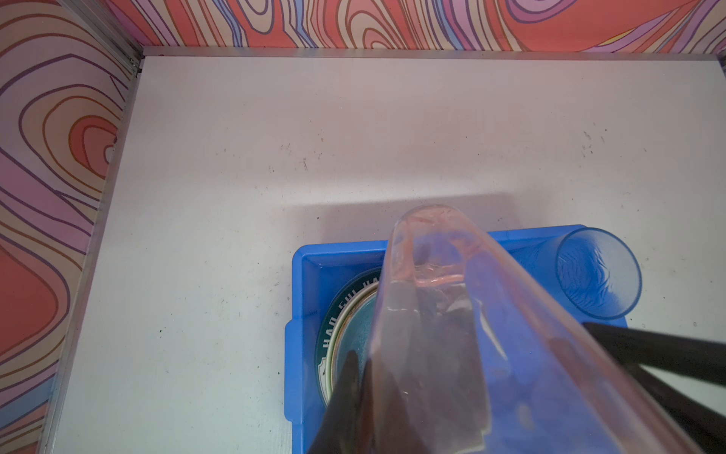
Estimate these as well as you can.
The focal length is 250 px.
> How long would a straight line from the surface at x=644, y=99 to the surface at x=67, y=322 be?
105.9 centimetres.
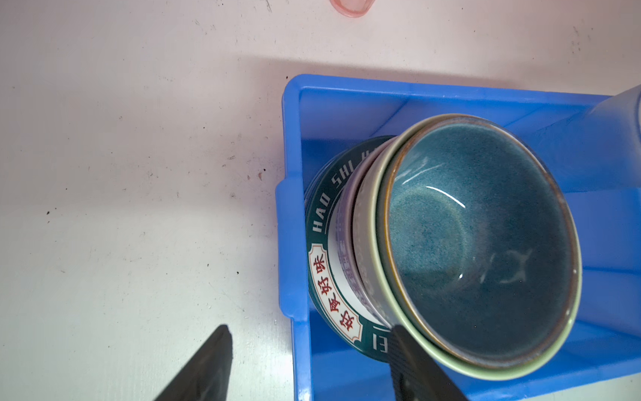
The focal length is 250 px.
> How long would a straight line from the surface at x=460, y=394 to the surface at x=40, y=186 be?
33.9 centimetres.
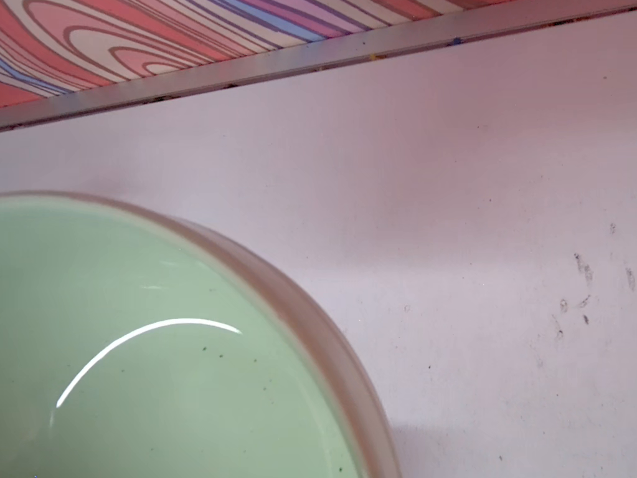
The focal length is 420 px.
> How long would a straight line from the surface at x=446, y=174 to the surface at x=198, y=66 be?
27.0 centimetres.
